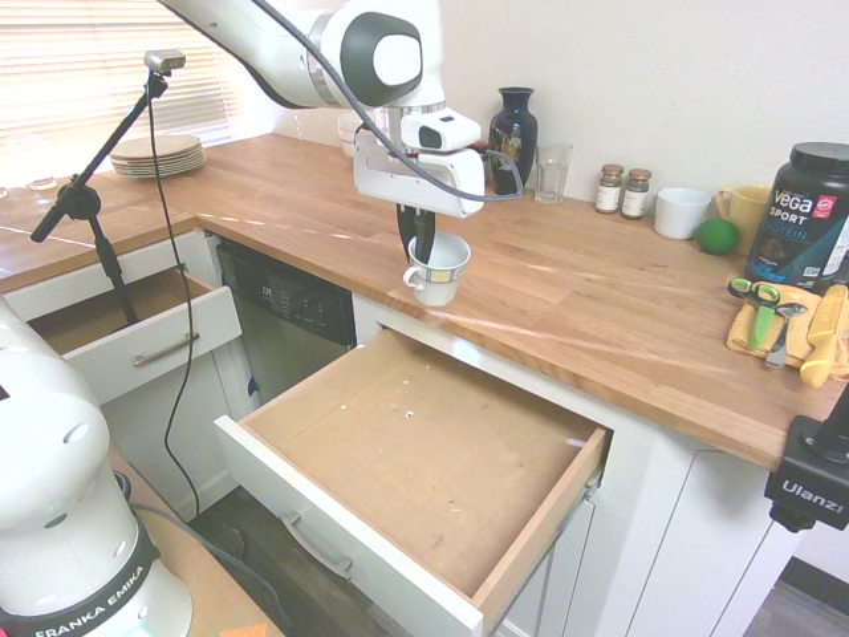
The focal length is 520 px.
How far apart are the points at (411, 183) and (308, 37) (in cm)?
20.3
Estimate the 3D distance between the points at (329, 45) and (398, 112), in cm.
11.7
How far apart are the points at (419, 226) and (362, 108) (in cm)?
18.7
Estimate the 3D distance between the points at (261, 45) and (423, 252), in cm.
30.6
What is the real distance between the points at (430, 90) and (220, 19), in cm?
22.4
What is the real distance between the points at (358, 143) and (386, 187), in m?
0.070
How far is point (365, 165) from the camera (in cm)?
69.7
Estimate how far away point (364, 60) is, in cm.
49.3
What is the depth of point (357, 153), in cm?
69.7
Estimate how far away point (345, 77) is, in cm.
49.9
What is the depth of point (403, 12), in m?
0.532
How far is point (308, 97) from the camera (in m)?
0.553
